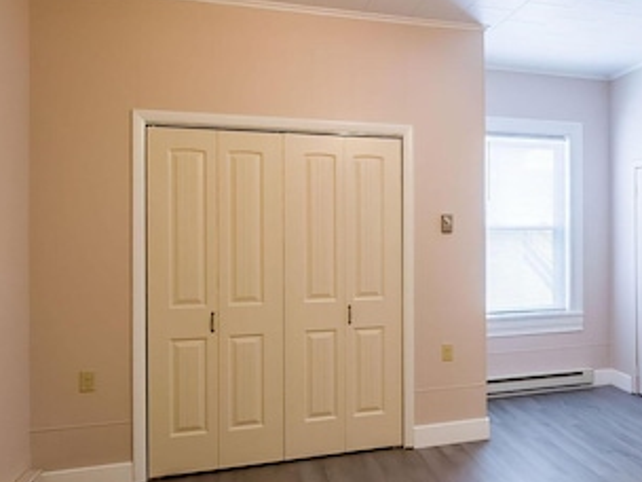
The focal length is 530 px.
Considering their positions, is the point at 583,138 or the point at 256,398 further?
the point at 583,138

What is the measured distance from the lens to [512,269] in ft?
15.1

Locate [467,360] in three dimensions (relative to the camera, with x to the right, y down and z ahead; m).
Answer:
(1.07, 0.85, 3.64)

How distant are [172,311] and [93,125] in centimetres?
117

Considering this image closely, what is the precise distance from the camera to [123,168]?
340 cm

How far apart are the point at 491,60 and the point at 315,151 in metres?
1.97

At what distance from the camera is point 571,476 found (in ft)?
9.61

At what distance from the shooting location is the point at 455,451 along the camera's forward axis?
346cm

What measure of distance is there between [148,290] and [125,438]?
87cm

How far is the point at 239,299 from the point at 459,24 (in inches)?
94.0

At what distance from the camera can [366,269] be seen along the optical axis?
11.8 feet

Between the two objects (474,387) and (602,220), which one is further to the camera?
(602,220)

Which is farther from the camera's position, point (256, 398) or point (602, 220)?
point (602, 220)

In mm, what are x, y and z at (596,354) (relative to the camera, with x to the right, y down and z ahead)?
(2616, 1067, 4578)

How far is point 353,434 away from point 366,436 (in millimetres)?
89

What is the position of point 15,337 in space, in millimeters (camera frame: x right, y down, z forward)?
(-1538, 501, 3196)

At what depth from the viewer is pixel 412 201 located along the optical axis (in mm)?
3579

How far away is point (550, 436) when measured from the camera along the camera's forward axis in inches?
139

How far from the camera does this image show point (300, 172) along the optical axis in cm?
352

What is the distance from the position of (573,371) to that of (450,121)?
2654mm

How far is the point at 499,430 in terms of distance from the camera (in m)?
3.72
